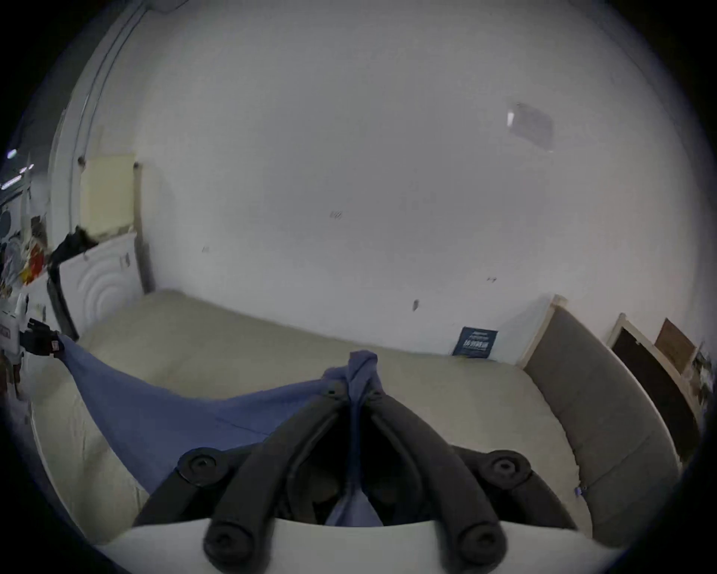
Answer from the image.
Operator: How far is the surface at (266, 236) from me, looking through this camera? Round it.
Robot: Approx. 30 in
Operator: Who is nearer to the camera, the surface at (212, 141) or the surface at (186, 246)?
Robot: The surface at (212, 141)
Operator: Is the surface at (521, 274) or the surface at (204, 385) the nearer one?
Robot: The surface at (204, 385)
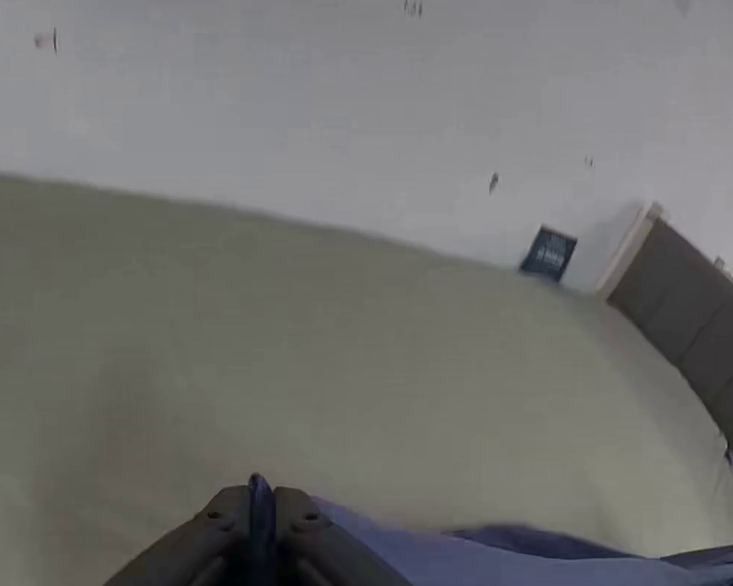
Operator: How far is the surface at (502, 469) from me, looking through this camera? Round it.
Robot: Approx. 19 in
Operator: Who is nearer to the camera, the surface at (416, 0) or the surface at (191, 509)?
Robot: The surface at (191, 509)
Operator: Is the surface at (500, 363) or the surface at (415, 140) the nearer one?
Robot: The surface at (500, 363)
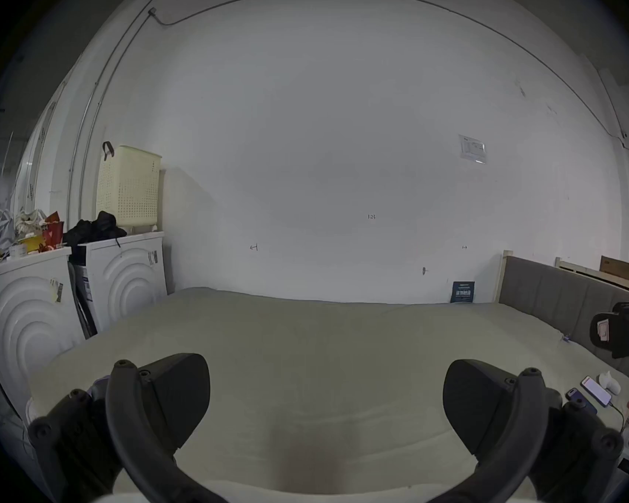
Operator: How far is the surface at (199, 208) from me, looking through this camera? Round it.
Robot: Approx. 46 in
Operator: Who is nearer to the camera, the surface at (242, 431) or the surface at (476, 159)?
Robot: The surface at (242, 431)
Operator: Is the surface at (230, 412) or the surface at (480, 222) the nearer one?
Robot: The surface at (230, 412)
